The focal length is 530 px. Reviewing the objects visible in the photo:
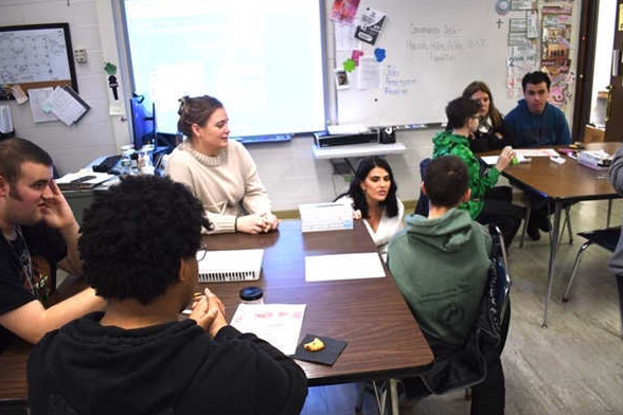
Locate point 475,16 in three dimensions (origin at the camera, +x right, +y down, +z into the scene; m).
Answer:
(1.34, -1.57, 4.32)

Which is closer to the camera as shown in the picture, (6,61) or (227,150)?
(227,150)

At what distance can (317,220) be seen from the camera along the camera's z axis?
2.19 meters

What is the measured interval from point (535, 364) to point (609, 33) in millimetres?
5216

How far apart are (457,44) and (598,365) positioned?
2858mm

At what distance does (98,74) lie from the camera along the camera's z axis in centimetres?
432

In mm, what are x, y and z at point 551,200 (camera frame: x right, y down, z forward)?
(1155, -33, 2529)

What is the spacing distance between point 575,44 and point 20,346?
4.68 metres

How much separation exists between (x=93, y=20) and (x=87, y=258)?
12.6ft

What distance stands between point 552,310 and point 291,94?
261 cm

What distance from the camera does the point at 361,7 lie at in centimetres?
421

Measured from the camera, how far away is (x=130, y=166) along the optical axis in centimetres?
356

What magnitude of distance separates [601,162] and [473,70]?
1.75m

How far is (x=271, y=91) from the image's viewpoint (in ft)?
14.5

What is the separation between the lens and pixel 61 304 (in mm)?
1399

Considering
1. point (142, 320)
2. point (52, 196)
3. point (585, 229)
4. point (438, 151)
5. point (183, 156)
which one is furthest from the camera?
point (585, 229)

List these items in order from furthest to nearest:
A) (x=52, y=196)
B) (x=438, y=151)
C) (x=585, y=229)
(x=585, y=229), (x=438, y=151), (x=52, y=196)

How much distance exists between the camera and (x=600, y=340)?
2612 millimetres

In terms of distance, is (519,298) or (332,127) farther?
(332,127)

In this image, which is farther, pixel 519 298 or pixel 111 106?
pixel 111 106

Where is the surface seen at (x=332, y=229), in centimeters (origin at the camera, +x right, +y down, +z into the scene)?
(9, 9, 220)

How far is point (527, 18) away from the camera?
14.3 ft

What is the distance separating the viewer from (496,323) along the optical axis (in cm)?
164
